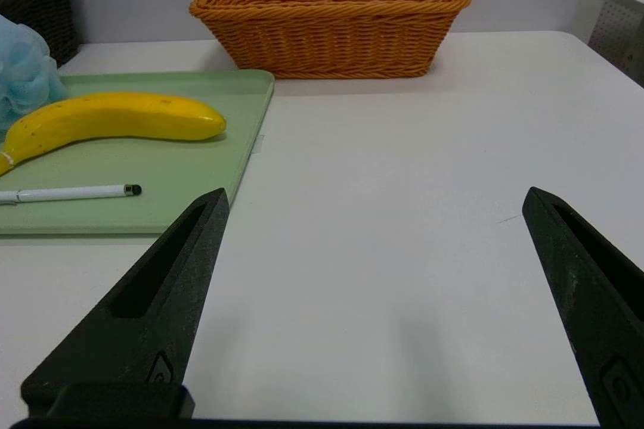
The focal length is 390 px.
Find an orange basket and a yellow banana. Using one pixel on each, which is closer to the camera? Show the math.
Orange basket: at (307, 39), depth ≈ 40.9 cm
Yellow banana: at (106, 114), depth ≈ 34.3 cm
Compare the depths: 34.3 < 40.9
Answer: yellow banana
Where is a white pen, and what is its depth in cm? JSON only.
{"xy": [2, 197], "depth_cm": 29.2}
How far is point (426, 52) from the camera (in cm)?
41.7
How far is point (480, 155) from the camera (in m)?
0.324
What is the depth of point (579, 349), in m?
0.087
